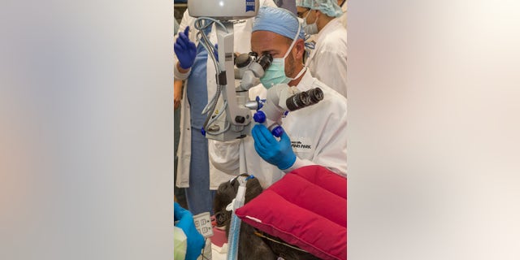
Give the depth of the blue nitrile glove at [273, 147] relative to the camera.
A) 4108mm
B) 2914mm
B
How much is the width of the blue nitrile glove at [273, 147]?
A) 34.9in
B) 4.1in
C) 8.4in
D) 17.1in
B
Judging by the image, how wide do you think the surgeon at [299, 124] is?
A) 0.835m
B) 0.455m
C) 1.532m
B
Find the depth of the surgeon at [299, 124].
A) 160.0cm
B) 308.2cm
B
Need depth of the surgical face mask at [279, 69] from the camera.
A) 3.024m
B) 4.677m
A
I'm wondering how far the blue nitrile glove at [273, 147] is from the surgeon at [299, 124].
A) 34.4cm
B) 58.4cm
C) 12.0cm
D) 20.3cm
D
